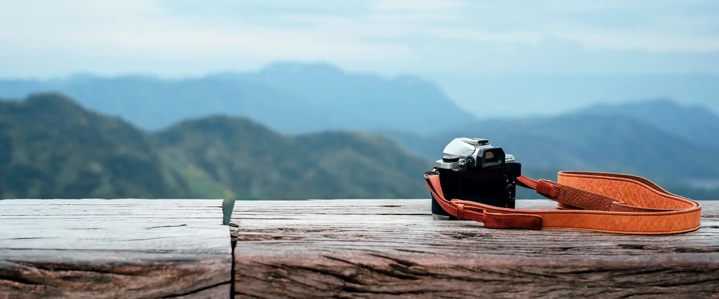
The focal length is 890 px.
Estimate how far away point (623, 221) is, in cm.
101.0
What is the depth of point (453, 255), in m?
0.91
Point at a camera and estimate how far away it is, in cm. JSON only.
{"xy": [475, 175], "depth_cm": 107.3}
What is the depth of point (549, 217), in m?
1.03
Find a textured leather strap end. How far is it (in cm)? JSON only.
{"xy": [512, 221], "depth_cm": 102.5}
